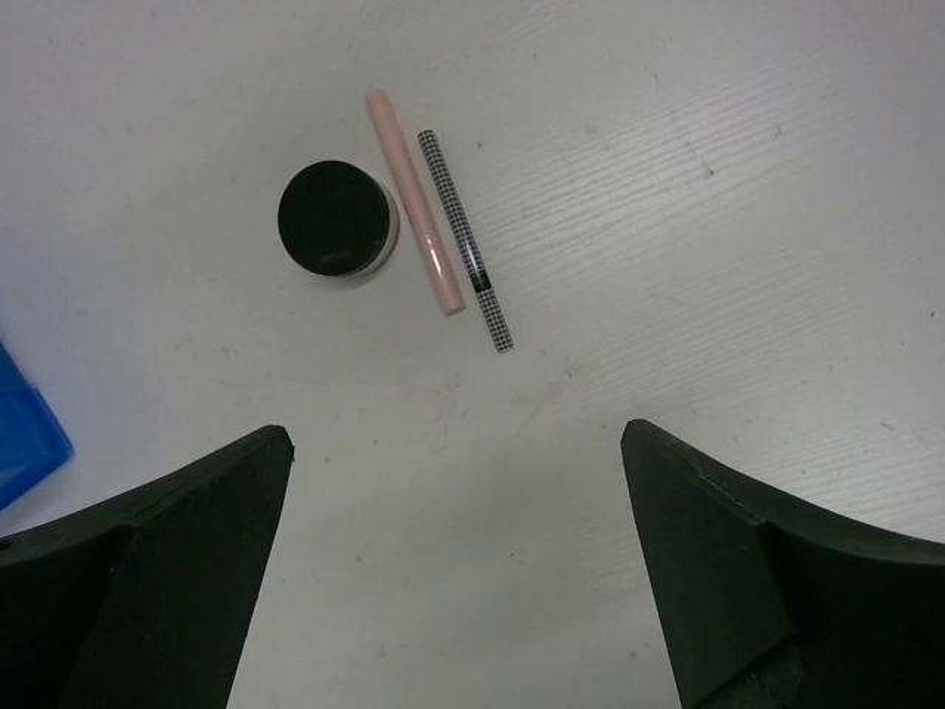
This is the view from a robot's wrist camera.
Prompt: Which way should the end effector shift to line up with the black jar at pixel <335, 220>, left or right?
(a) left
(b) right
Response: (a) left

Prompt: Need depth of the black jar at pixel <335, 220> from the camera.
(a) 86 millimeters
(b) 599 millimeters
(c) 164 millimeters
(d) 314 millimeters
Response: (d) 314 millimeters

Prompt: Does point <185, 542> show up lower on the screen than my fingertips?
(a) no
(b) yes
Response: (b) yes

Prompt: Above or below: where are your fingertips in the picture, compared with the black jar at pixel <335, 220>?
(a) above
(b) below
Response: (b) below

